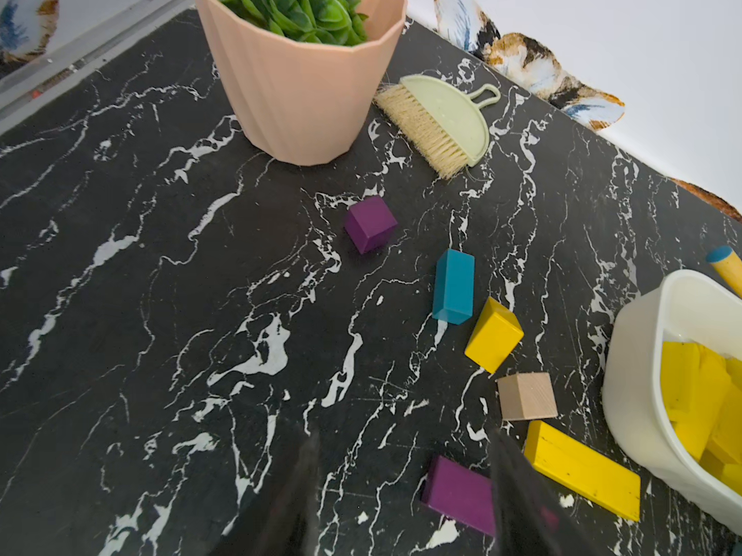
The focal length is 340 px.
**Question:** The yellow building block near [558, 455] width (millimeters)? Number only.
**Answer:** 32

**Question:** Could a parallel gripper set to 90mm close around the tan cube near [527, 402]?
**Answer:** Yes.

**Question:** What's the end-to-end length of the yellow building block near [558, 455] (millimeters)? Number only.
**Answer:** 93

